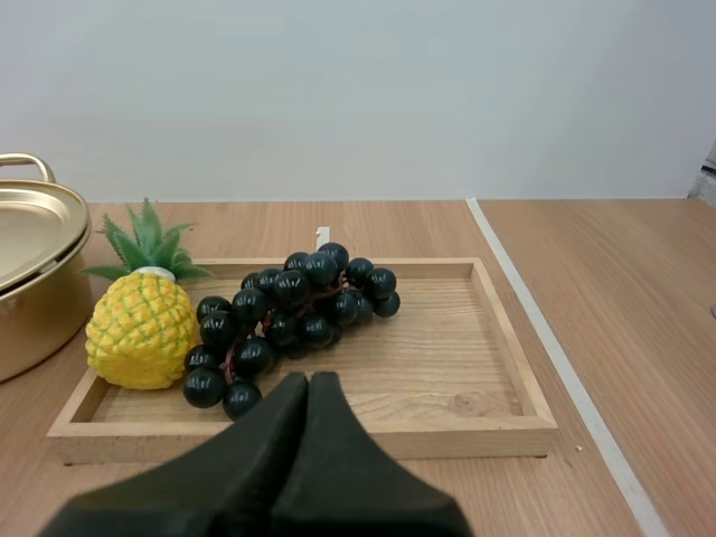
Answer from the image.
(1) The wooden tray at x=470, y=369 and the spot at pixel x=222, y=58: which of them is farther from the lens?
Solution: The spot at pixel x=222, y=58.
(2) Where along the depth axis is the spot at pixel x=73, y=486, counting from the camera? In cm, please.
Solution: 22.0 cm.
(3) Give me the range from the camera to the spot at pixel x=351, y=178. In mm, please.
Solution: 472 mm.
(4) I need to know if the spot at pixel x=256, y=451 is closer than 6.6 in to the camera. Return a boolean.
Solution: True
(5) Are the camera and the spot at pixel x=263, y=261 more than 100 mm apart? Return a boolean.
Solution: True
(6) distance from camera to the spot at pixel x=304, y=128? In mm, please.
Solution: 438 mm.
